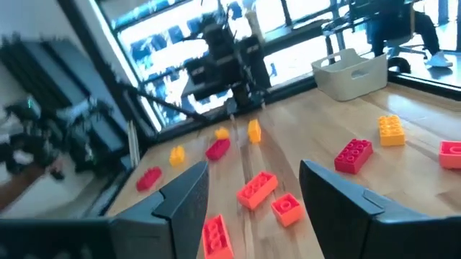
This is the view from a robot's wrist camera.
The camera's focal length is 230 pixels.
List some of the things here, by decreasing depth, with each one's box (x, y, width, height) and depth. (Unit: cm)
1. yellow toy brick: [215, 127, 14, 13]; 63.1 cm
2. yellow toy brick: [169, 146, 16, 20]; 60.9 cm
3. white plastic bin: [312, 49, 76, 52]; 57.4 cm
4. yellow toy brick: [248, 119, 13, 25]; 54.8 cm
5. dark red toy brick: [205, 139, 25, 21]; 54.8 cm
6. dark red toy brick: [136, 167, 25, 25]; 54.1 cm
7. yellow toy brick: [378, 115, 28, 31]; 37.3 cm
8. orange toy brick: [237, 171, 41, 39]; 36.4 cm
9. dark red toy brick: [334, 139, 39, 35]; 35.3 cm
10. orange toy brick: [272, 194, 33, 33]; 30.4 cm
11. orange toy brick: [202, 214, 31, 45]; 29.6 cm

